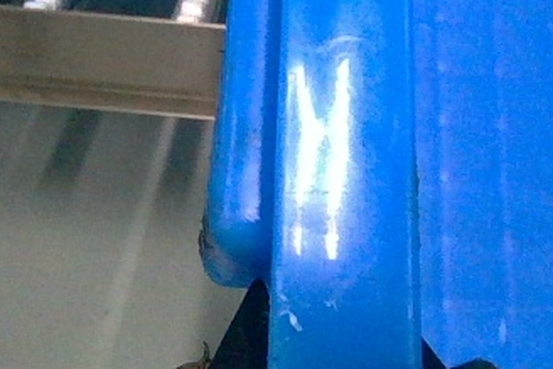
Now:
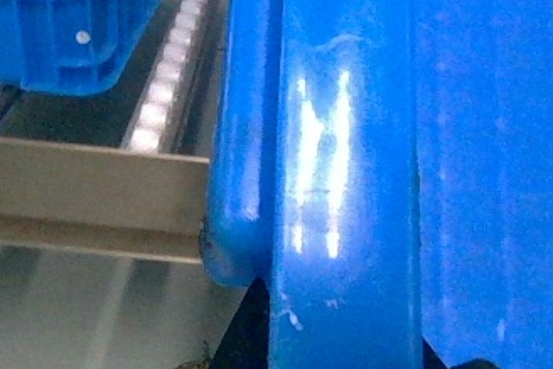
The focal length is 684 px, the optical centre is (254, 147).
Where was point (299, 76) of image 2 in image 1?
moved
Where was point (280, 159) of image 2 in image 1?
moved
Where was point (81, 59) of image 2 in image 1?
out of view
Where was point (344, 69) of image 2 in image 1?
moved
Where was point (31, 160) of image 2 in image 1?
[100, 33]
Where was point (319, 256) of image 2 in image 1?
moved
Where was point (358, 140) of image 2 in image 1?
moved
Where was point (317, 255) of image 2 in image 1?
moved
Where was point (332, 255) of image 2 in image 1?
moved
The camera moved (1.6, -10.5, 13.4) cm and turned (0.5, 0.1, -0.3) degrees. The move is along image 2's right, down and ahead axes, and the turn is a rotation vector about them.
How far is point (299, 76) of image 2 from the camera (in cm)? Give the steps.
In image 1: it moved, so can't triangulate
Depth ≈ 7.7 cm
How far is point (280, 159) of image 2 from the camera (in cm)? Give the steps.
In image 1: it moved, so can't triangulate
Depth ≈ 7.5 cm
